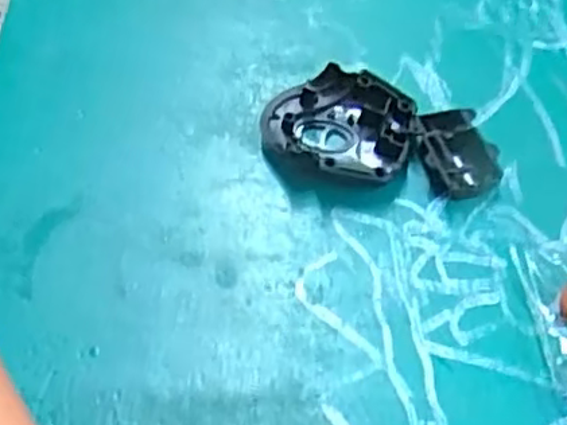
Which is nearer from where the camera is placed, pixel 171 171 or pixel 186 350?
pixel 186 350

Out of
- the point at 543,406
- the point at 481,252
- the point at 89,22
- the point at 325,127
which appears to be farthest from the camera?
the point at 89,22

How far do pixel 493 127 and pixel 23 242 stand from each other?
197mm

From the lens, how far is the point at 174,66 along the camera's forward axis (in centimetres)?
36.9

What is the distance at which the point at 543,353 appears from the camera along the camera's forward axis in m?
0.280

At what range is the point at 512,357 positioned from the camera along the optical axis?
0.915ft

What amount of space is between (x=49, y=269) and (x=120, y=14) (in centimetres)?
14.6

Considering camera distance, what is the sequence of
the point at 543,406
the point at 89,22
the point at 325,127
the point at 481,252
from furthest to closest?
the point at 89,22 > the point at 325,127 > the point at 481,252 > the point at 543,406

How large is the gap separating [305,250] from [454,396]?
0.077m

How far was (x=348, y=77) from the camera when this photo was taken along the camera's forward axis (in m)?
0.343

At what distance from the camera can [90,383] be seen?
27.2cm

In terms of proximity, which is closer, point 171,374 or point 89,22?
point 171,374

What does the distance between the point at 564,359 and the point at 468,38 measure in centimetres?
16.9

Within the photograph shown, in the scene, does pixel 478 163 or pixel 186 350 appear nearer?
pixel 186 350

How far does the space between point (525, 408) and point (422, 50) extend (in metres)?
0.175

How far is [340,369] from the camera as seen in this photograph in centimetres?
27.7

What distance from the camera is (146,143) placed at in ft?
1.105

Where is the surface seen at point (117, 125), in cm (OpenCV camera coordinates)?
(-7.1, -3.7, 34.5)

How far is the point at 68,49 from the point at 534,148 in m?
0.215

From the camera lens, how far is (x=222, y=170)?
0.332 metres

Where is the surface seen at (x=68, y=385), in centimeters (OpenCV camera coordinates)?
(-7.4, 6.0, 27.4)

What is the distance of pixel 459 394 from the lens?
0.888 feet

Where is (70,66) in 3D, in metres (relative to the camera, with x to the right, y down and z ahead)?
(-0.099, -0.068, 0.374)
